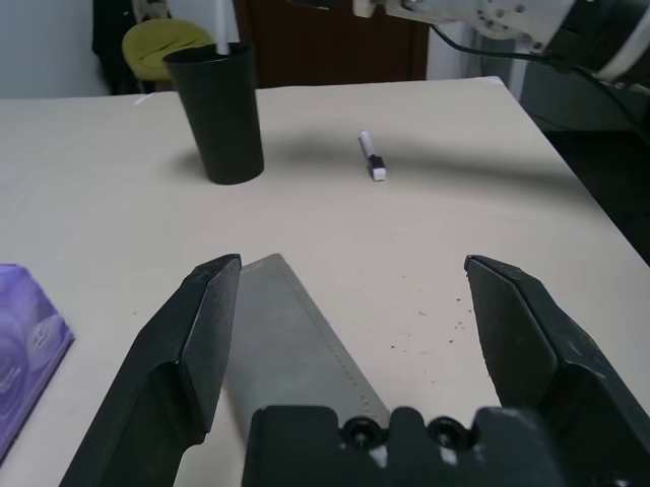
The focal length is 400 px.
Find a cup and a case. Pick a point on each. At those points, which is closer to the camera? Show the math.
Cup: pixel (218, 117), depth ≈ 36.1 cm
Case: pixel (294, 340), depth ≈ 19.8 cm
Compare the depths: 19.8 < 36.1
Answer: case
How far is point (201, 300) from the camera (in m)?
0.093
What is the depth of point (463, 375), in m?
0.206
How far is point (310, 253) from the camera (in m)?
0.303
